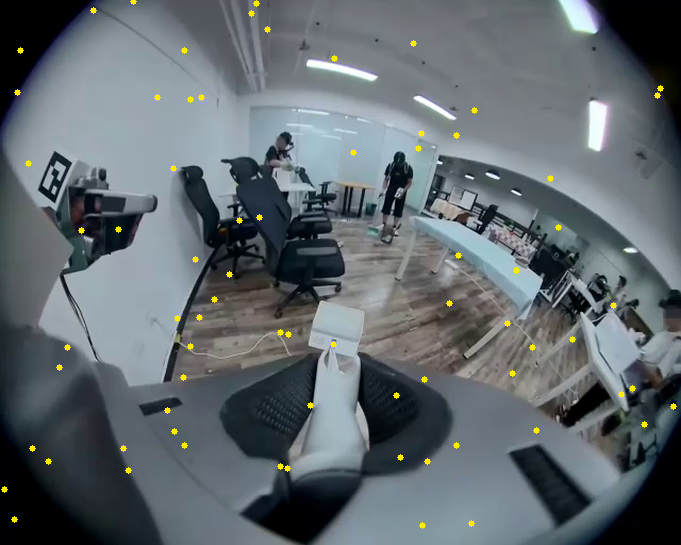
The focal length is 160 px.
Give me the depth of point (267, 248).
1.06 m.
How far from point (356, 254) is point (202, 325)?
1.91 m.
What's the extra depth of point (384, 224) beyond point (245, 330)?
1.84 m.
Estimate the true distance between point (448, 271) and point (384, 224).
1.45 m.
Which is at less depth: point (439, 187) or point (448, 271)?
Point (448, 271).
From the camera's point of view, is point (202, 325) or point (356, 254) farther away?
Point (356, 254).
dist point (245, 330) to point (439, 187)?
7.38 m.
